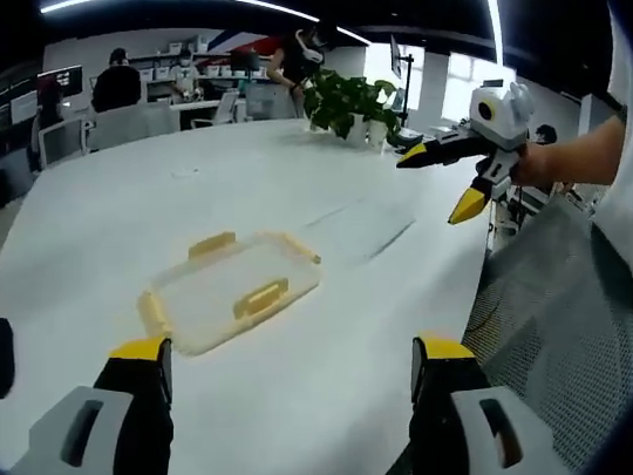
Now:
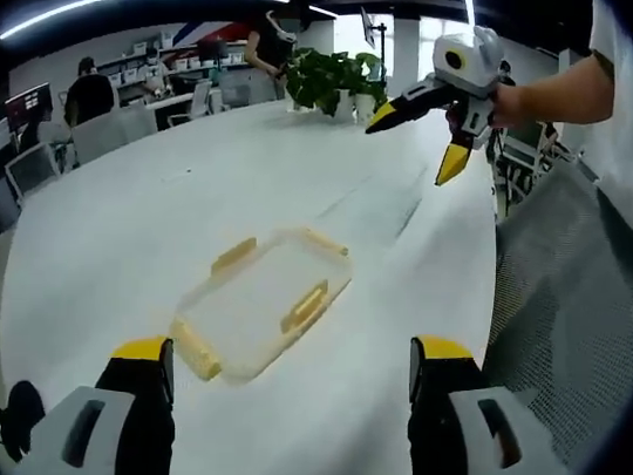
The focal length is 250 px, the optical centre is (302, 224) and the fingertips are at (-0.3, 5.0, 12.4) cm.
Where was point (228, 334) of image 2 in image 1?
[188, 311]
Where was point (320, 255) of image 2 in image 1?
[294, 259]
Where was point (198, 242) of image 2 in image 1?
[187, 231]
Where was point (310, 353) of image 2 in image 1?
[262, 342]
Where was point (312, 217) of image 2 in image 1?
[298, 226]
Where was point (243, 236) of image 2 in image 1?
[223, 230]
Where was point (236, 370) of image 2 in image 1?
[186, 343]
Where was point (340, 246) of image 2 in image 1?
[313, 254]
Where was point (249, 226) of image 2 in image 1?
[235, 225]
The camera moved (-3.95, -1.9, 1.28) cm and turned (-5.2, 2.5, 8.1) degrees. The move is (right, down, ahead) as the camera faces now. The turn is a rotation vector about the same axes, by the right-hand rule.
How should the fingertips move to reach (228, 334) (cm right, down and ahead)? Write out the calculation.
In image 1: (188, 311)
Lens distortion: too large to triangulate
Depth by eye: about 20.2 cm
Right of the camera: about -6.7 cm
Down from the camera: about 9.9 cm
Offset = (right, down, depth) - fingertips = (-6.7, 9.9, 20.2) - (-0.3, 5.0, 12.4) = (-6.4, 4.9, 7.8) cm
Would the fingertips close on that exact spot? no
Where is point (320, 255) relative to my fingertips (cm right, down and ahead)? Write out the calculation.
In image 1: (294, 259)
Lens distortion: small
Without the rotation = (294, 259) rotated by (5.2, -2.5, -8.1) degrees = (287, 238)
Shift in x = 287 - 320 = -33 px
Pixels from centre = 287 - 302 = -15 px
Depth = (focal length * move right - pixels from centre * move ahead) / shift = (250 * (-3.95) - (-15) * 1.28) / (-33) = (-987.5 - (-19.2)) / (-33) = -968.3 / (-33) = 29.3 cm
Right of the camera = (x - centre x) * depth / focal length = (320 - 302) * 29.3 / 250 = 2.1 cm
Down from the camera = (y - centre y) * depth / focal length = (255 - 224) * 29.3 / 250 = 3.6 cm
Offset = (right, down, depth) - fingertips = (2.1, 3.6, 29.3) - (-0.3, 5.0, 12.4) = (2.4, -1.4, 16.9) cm
Would the fingertips close on that exact spot? no
